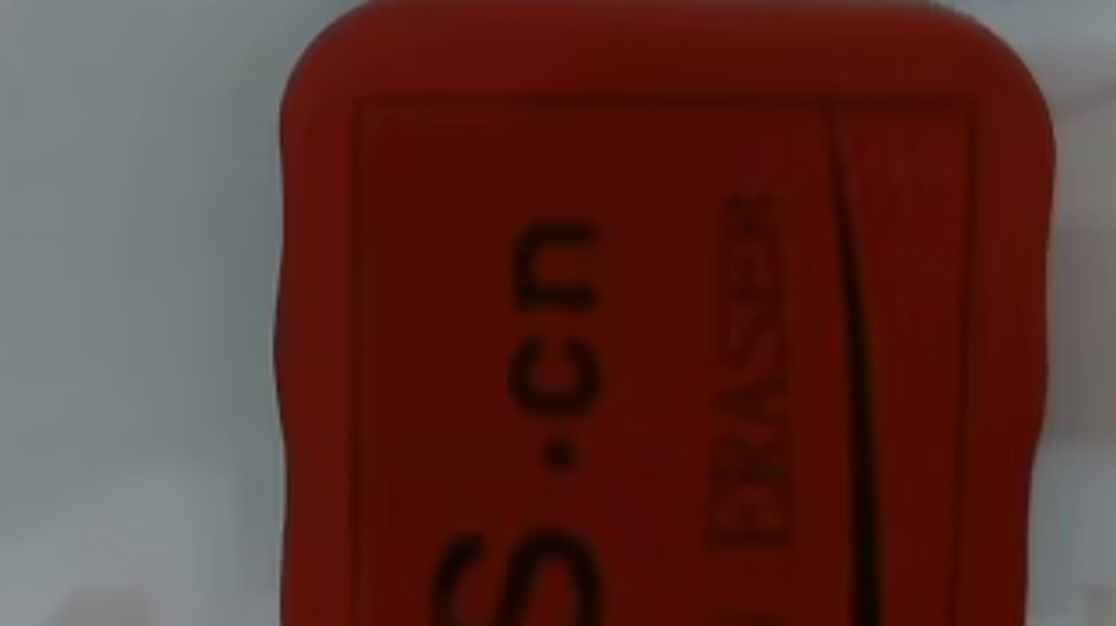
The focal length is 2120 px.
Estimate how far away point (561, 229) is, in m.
0.155
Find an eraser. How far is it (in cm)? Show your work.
Pixel: (662, 557)
Endpoints: (283, 567), (1021, 571)
Span in pixels = √((1021 - 283)² + (571 - 567)²) = 738 px
True span ≈ 5.6 cm
Distance = focal length × true span / span in pixels = 2120 × 5.6 / 738 = 16.1 cm
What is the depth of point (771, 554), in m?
0.159
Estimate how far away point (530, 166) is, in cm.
15.5
